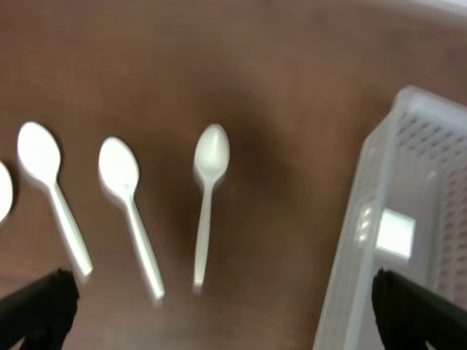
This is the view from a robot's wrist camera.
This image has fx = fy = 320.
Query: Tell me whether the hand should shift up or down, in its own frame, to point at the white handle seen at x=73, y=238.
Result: down
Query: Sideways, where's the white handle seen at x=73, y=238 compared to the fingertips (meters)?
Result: 0.146 m left
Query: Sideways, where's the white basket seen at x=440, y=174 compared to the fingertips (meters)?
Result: 0.261 m right
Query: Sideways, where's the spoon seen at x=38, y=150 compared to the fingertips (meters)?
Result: 0.193 m left
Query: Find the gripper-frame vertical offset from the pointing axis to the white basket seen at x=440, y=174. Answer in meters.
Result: 0.091 m down
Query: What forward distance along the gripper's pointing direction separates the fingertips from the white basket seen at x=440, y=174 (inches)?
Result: approx. 10.5 in
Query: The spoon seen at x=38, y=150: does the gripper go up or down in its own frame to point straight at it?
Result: down
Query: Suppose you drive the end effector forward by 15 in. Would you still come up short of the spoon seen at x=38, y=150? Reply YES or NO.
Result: NO
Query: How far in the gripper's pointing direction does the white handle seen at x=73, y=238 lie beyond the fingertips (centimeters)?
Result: approx. 18.1 cm
